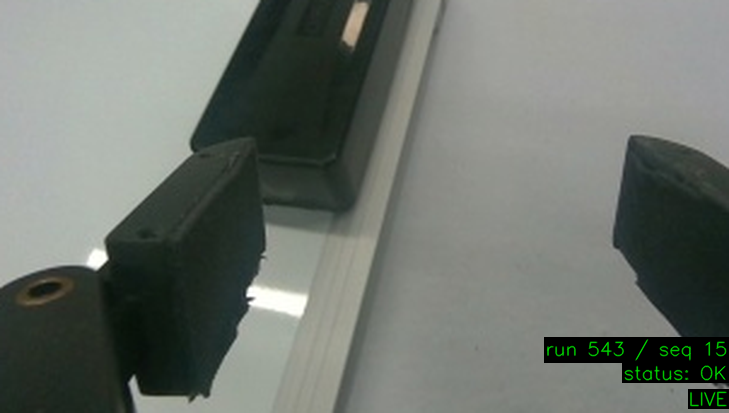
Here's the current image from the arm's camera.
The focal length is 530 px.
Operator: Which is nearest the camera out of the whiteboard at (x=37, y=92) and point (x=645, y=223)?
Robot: Point (x=645, y=223).
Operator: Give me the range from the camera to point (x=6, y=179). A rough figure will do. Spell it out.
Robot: Twenty-one centimetres.
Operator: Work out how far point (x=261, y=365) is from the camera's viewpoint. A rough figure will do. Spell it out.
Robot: Sixteen centimetres.
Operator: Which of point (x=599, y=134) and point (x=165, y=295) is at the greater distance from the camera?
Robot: Point (x=599, y=134).
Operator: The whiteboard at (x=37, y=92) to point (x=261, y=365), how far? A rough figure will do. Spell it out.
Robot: Sixteen centimetres.
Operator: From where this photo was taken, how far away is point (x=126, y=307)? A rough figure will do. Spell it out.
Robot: Seven centimetres.
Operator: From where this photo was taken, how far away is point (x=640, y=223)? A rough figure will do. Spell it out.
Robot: Nine centimetres.
